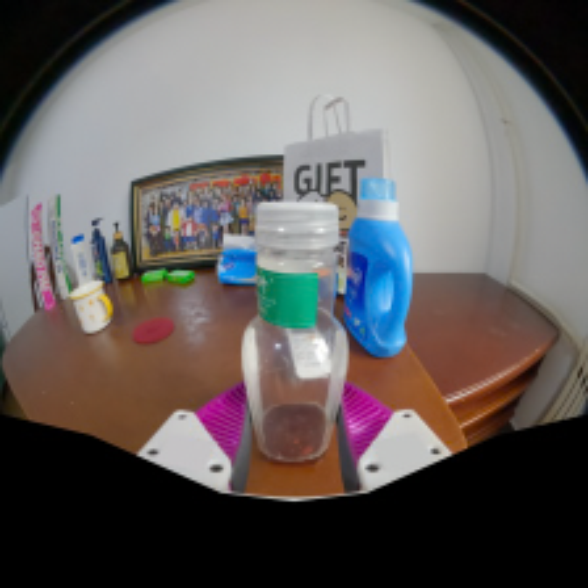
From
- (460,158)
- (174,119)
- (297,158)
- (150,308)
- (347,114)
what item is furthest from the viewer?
(460,158)

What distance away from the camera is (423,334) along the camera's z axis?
1.527 ft

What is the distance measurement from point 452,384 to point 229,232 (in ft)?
2.57

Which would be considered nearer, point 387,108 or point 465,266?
point 387,108

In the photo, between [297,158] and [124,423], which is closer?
[124,423]

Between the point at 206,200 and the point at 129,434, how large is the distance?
754 millimetres

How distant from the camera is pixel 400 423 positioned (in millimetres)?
84

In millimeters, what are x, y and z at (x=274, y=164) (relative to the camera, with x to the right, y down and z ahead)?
(-74, -451, 713)

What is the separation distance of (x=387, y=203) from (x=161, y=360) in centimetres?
44.3

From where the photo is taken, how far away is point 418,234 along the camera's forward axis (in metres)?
0.85

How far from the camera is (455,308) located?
0.57 metres

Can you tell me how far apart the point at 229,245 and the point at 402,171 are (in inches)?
28.33

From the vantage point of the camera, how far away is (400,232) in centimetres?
30.0

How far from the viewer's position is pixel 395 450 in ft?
0.22

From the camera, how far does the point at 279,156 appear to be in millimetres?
684

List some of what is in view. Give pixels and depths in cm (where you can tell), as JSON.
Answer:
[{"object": "white gift bag", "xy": [337, 169], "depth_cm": 45.3}, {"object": "brown wooden table", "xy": [158, 381], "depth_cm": 28.9}, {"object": "clear plastic bottle", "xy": [290, 355]}, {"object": "blue detergent jug", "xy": [381, 263], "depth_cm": 30.8}, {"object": "blue bowl", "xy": [240, 266], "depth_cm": 62.2}, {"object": "red lid", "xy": [153, 332], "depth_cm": 40.5}]

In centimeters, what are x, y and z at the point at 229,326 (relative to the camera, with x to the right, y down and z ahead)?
(-13.0, 6.7, 43.8)

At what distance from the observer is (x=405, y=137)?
2.265 feet
